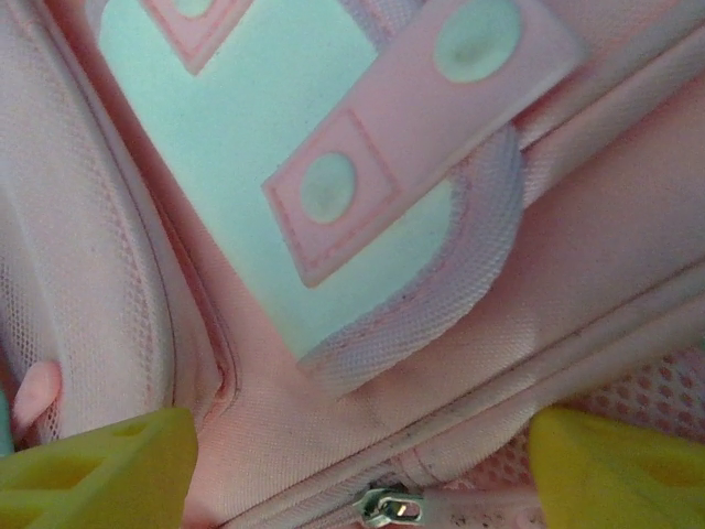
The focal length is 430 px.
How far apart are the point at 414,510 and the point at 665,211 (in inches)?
3.03

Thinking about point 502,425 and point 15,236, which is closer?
point 502,425

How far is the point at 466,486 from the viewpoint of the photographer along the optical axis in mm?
93

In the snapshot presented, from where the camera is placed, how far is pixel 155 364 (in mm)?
98

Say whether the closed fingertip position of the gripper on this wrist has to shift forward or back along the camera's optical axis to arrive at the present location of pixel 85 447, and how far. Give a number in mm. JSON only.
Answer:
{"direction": "back", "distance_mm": 21}

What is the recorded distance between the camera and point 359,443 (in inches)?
3.81

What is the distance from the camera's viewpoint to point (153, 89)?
103 millimetres

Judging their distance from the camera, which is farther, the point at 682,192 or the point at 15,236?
the point at 15,236

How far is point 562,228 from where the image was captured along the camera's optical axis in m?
0.075

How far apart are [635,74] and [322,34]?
54 mm

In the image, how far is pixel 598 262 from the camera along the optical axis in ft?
0.241

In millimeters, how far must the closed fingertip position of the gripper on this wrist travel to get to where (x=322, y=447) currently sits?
14

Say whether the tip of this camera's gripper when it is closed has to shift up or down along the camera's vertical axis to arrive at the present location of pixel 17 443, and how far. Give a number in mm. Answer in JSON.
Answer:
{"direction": "down", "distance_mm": 22}

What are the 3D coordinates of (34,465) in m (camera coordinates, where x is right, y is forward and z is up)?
(-0.051, 0.068, -0.032)

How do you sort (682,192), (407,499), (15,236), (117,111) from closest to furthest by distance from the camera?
(682,192), (407,499), (117,111), (15,236)

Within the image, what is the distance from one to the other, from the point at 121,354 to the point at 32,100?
7.5cm

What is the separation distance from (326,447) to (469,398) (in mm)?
36

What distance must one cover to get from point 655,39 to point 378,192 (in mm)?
47

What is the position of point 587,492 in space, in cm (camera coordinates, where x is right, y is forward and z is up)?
(3.8, 6.9, -3.6)

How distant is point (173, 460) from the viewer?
0.084 meters

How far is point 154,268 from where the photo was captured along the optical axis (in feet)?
0.334

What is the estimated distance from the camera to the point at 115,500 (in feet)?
0.212

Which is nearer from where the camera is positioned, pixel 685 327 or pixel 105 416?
pixel 685 327

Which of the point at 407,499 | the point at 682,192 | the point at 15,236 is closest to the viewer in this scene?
the point at 682,192

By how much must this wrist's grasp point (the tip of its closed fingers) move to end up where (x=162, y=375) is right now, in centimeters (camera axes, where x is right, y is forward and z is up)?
(-4.5, 0.6, 1.0)

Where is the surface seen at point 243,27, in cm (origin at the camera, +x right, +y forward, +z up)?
(-2.3, 8.9, 5.1)

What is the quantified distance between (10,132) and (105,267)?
56 millimetres
